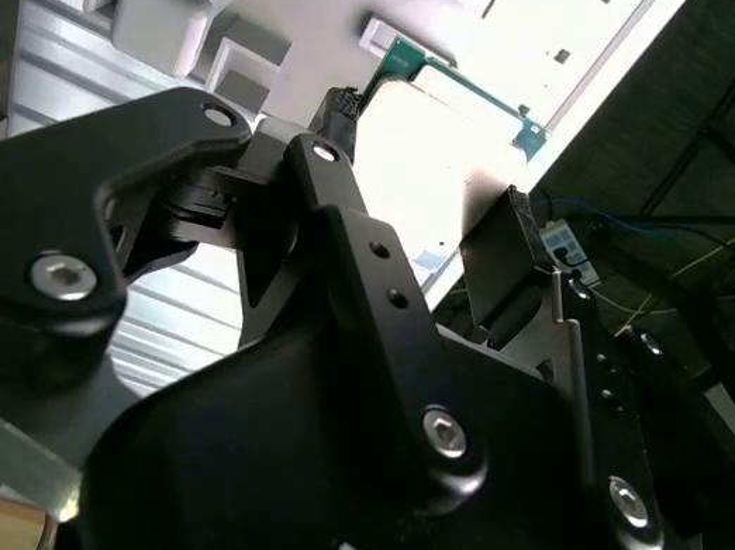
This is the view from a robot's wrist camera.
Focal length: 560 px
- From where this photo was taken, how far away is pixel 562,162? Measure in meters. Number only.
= 1.259
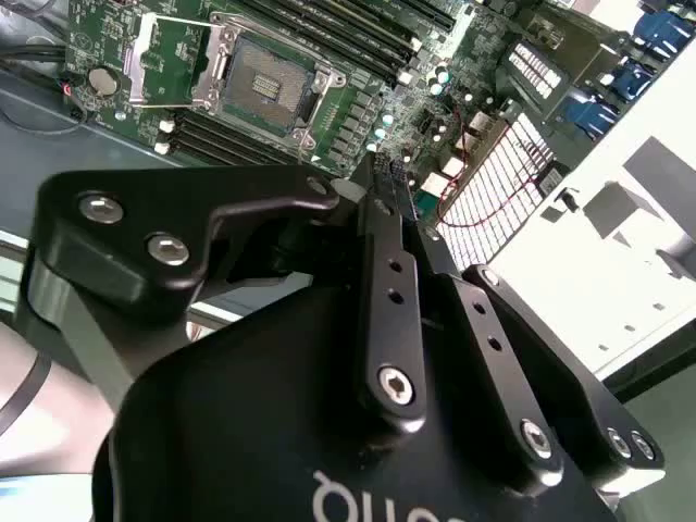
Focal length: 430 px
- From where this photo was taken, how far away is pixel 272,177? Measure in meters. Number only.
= 0.108
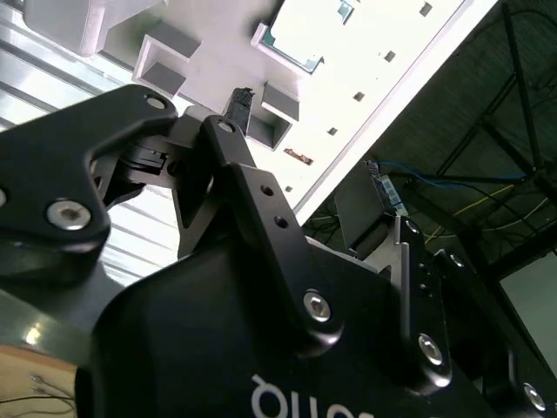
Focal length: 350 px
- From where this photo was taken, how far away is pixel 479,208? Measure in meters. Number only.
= 1.381
